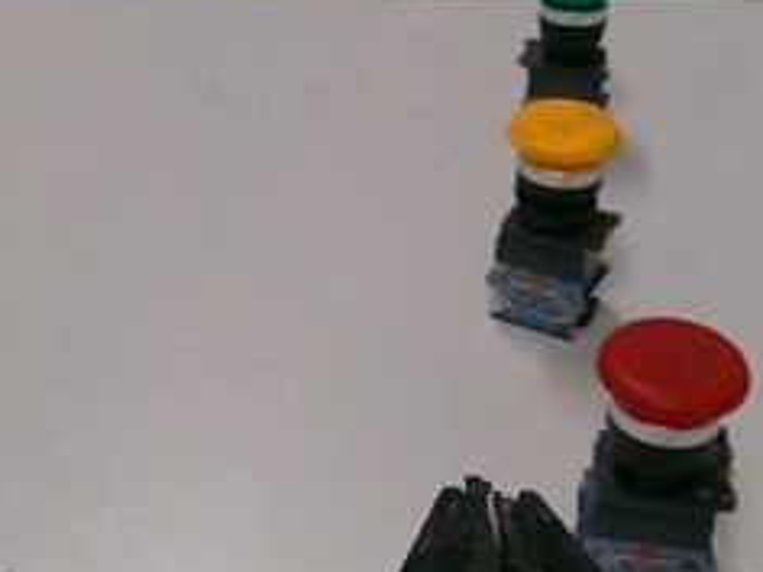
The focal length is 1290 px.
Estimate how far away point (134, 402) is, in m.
0.43
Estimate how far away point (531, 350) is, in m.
0.45
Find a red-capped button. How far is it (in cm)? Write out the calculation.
Position in the image: (667, 370)
Edge pixels: (599, 373), (748, 373)
Apparent span = 748 - 599 = 149 px
Physical span: about 3.7 cm
Distance = focal length * physical span / apparent span = 1290 * 3.7 / 149 = 32.0 cm
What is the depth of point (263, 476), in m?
0.40
